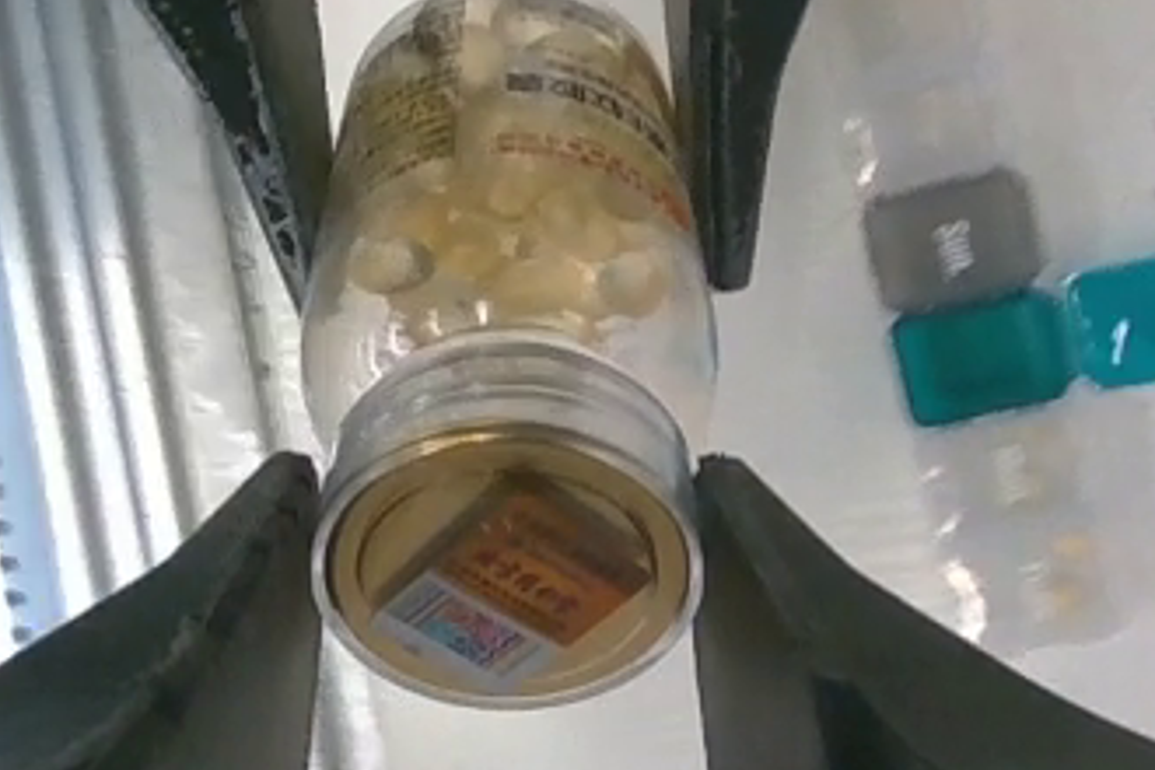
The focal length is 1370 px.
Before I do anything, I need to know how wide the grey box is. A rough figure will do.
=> The grey box: about 0.04 m.
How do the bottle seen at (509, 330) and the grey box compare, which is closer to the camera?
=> The bottle is closer.
